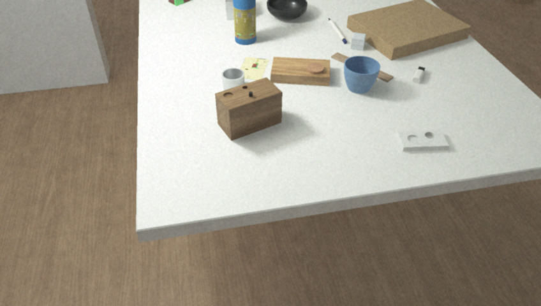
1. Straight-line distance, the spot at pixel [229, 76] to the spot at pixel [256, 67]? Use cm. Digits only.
7.7
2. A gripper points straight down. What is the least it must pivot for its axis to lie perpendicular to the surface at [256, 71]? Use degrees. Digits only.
0
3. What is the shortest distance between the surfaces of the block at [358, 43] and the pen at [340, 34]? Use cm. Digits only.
1.1
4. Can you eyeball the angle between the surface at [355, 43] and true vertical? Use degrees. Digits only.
0
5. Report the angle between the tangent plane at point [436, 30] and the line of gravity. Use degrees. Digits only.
90
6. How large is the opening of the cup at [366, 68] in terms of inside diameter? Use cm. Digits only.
6.7
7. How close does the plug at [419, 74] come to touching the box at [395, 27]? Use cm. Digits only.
5.8
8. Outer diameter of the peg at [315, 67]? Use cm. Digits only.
3.5
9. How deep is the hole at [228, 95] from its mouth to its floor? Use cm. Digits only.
0.4
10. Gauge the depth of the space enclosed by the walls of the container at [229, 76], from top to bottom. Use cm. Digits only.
2.9
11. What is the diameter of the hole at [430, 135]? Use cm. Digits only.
1.9
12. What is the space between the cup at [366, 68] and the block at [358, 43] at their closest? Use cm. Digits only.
11.8
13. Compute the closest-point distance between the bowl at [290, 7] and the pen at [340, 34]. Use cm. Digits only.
5.9
